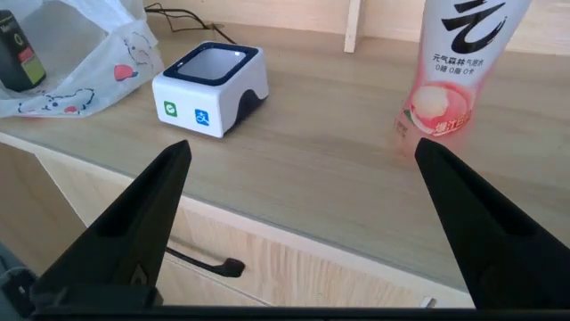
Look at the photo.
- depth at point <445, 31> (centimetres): 21
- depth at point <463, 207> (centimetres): 9
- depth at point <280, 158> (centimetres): 30
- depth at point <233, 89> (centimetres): 32
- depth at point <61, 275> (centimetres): 6
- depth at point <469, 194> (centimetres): 9
